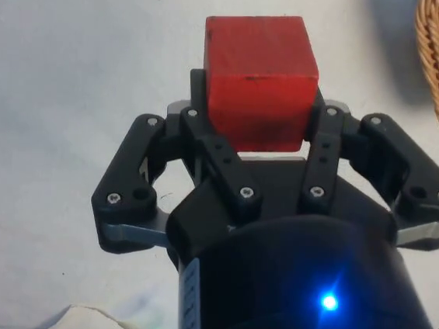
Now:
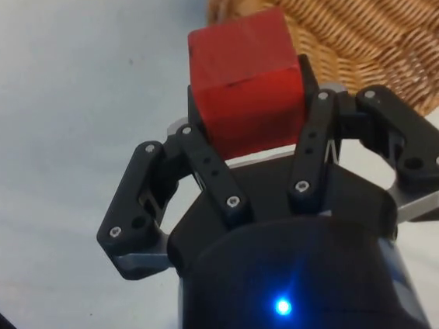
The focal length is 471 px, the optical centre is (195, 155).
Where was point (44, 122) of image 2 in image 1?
[166, 50]
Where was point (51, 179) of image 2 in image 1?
[129, 113]
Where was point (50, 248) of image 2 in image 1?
[74, 189]
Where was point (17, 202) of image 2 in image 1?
[78, 128]
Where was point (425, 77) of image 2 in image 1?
out of view
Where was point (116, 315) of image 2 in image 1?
[87, 280]
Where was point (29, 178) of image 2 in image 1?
[109, 106]
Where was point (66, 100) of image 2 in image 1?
[201, 35]
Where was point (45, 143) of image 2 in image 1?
[151, 73]
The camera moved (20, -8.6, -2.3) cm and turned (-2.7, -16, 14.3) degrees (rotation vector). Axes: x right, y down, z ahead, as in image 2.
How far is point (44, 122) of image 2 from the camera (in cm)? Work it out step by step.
Same point in image 1: (166, 50)
Lens distortion: small
Without the rotation = (166, 50) rotated by (2.7, 16, -14.3) degrees = (269, 19)
Parallax in x = 269 - 44 = 225 px
Pixels from centre = 269 - 195 = 74 px
Depth = (focal length * move right - pixels from centre * move ahead) / parallax = (471 * 20 - 74 * (-2.3)) / 225 = (9420 - (-170.2)) / 225 = 9590.2 / 225 = 42.6 cm
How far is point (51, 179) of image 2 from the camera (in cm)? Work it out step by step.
Same point in image 1: (129, 113)
Lens distortion: small
Without the rotation = (129, 113) rotated by (2.7, 16, -14.3) degrees = (249, 92)
Parallax in x = 249 - 51 = 198 px
Pixels from centre = 249 - 195 = 54 px
Depth = (focal length * move right - pixels from centre * move ahead) / parallax = (471 * 20 - 54 * (-2.3)) / 198 = (9420 - (-124.2)) / 198 = 9544.2 / 198 = 48.2 cm
